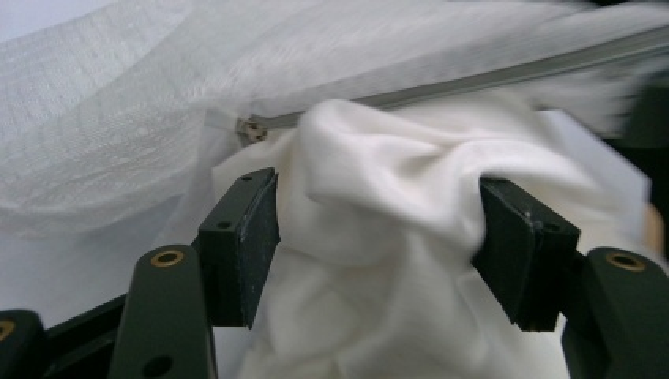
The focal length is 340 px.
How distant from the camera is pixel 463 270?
3.61 inches

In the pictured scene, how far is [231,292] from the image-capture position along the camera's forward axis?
7.3 cm

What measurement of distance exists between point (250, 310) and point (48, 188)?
0.476 ft

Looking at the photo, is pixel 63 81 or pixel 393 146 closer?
pixel 393 146

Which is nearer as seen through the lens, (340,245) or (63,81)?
(340,245)

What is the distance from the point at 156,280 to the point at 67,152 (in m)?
0.145

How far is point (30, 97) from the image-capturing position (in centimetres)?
17.6

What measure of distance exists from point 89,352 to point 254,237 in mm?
37

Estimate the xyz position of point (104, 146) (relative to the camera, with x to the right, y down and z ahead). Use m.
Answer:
(-0.112, -0.021, 0.166)

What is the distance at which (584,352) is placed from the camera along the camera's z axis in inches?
2.52

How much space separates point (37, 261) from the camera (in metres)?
0.142

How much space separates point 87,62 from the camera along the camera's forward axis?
189 millimetres

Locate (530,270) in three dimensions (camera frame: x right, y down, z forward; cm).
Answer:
(4.2, 1.7, 7.3)

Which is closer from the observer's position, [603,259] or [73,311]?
[603,259]

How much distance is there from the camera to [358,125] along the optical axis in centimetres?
9.5

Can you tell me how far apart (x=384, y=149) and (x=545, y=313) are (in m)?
0.053

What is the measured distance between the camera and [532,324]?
7.4 centimetres
